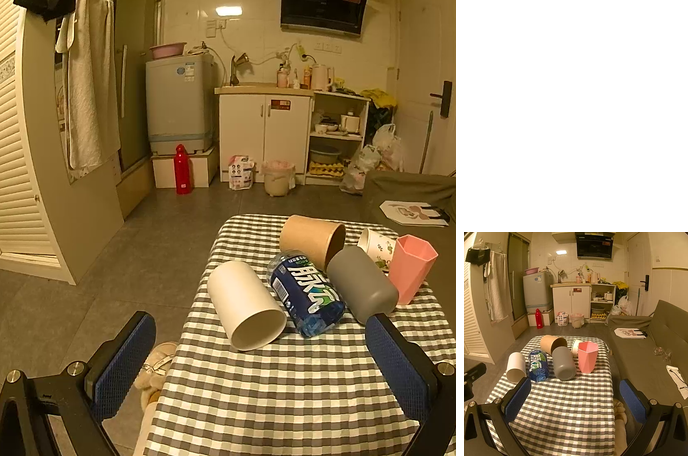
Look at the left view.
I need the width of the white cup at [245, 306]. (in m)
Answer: 0.065 m.
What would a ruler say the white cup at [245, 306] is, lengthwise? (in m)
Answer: 0.117 m.
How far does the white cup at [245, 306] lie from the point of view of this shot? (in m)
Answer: 0.267 m.
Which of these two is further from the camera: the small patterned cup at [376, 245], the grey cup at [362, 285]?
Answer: The small patterned cup.
